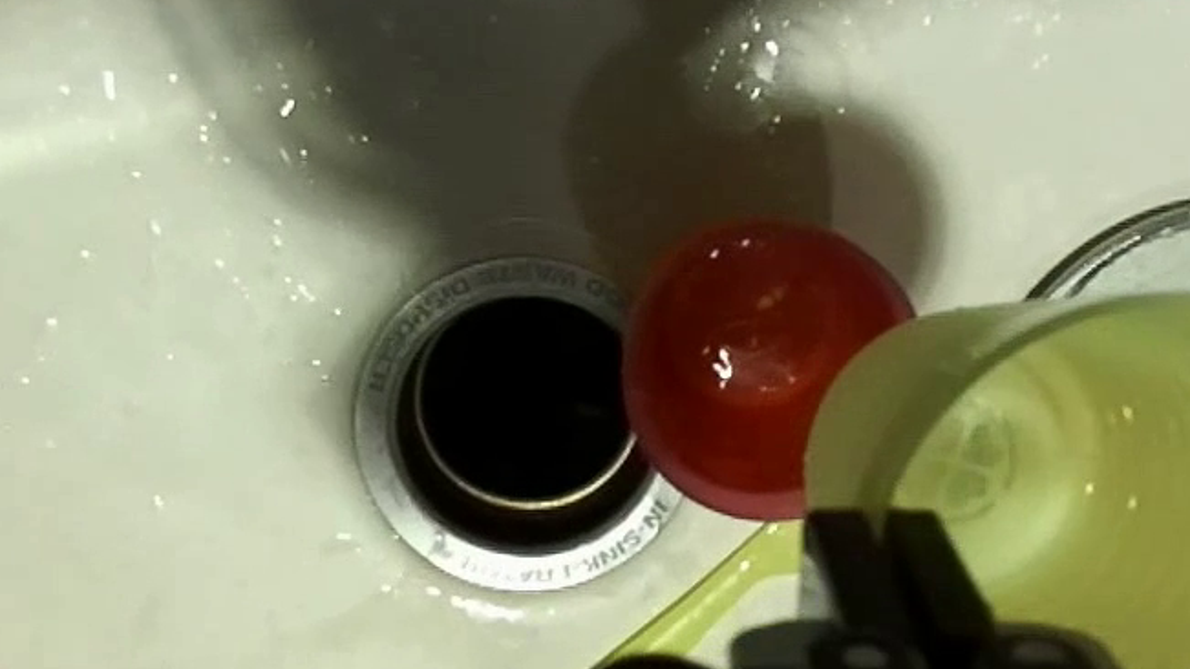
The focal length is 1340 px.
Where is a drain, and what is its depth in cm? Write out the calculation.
Location: (520, 492)
Edge pixels: (459, 271), (548, 590)
Span in the image = sqrt((548 - 459)**2 + (590 - 271)**2) = 331 px
Physical span ~ 11.1 cm
Depth = focal length * physical span / span in the image = 1340 * 11.1 / 331 = 44.9 cm
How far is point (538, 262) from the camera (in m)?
0.43
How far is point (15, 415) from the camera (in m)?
0.43
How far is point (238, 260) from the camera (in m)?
0.42
